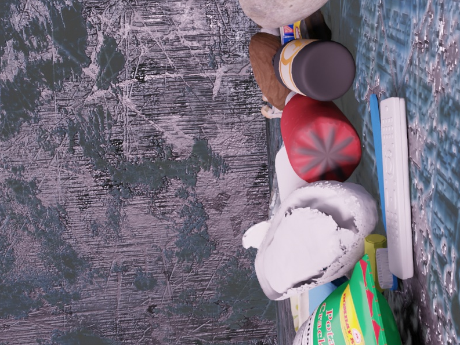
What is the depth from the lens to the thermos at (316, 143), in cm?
61.8
